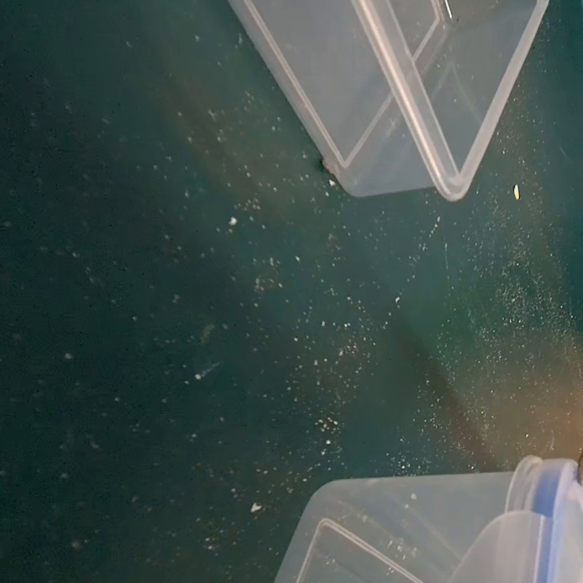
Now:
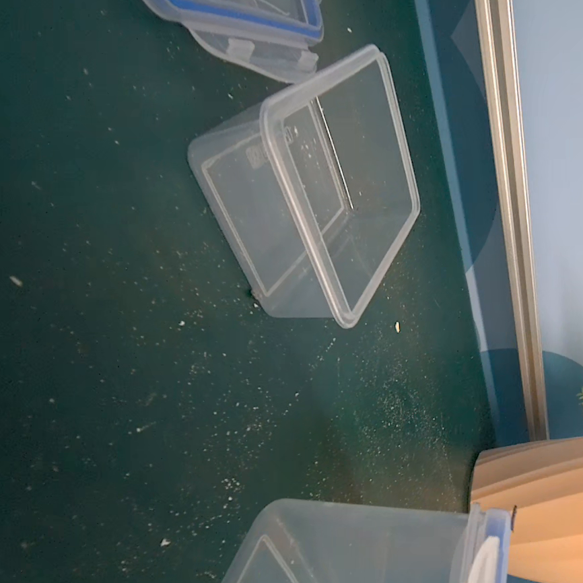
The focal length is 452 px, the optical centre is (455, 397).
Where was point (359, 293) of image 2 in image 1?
[467, 149]
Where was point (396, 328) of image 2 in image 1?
[515, 193]
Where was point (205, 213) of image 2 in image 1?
[239, 45]
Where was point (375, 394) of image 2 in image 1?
[495, 285]
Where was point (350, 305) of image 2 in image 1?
[457, 167]
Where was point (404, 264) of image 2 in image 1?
[524, 103]
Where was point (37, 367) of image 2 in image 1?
[31, 313]
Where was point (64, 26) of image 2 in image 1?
out of view
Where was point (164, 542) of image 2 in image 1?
[255, 507]
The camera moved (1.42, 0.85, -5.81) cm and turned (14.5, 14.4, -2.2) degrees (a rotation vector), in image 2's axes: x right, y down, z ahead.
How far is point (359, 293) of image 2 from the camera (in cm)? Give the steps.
Same point in image 1: (467, 149)
Lens distortion: small, but non-square pixels can throw off triangulation
Estimated depth ≈ 20.8 cm
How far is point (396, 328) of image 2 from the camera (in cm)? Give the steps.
Same point in image 1: (515, 193)
Lens distortion: small, but non-square pixels can throw off triangulation
Estimated depth ≈ 35.4 cm
